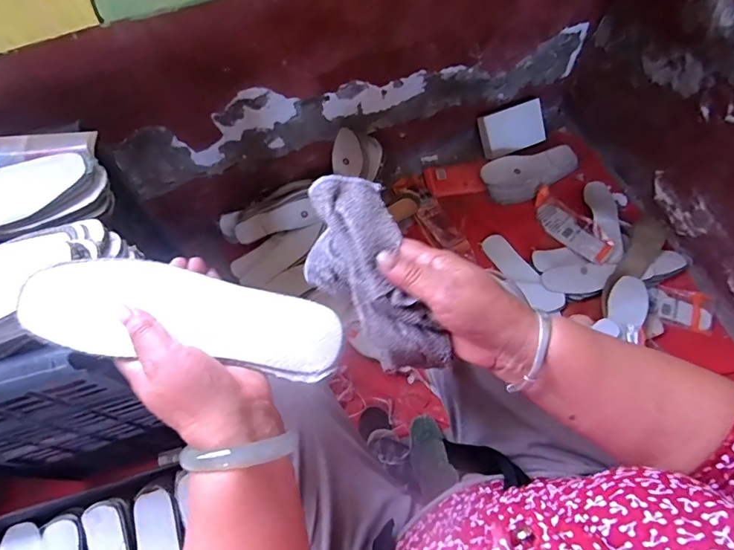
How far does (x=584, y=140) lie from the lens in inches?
44.89

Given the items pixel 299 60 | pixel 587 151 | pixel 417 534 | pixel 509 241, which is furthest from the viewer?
pixel 587 151

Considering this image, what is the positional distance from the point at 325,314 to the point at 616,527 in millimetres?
223

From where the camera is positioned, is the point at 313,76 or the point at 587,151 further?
the point at 587,151

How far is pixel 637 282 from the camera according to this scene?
3.005 ft

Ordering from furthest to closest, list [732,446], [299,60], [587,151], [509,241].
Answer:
[587,151] → [509,241] → [299,60] → [732,446]

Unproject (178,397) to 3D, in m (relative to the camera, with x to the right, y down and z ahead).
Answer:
(-0.118, 0.076, 0.286)

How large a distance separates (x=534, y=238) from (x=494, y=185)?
6.12 inches

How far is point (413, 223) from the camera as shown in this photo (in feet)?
3.415

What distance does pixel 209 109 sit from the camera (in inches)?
31.57

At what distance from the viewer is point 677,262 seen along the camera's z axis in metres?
0.964

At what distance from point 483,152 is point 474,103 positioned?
0.127m

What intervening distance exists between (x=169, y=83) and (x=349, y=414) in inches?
25.21

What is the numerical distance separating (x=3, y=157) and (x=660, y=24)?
3.576 feet

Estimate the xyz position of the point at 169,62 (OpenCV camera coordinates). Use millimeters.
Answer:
(-304, -327, 706)

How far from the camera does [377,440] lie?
0.813 m

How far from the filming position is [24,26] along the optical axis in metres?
0.578

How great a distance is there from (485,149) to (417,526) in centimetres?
94.8

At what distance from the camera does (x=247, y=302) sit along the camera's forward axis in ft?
1.105

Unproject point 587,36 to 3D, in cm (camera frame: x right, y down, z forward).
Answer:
(49.4, -53.7, 101.6)

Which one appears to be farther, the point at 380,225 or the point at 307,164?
the point at 307,164

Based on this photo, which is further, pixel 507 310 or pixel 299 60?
pixel 299 60

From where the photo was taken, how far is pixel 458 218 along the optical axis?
104.2cm
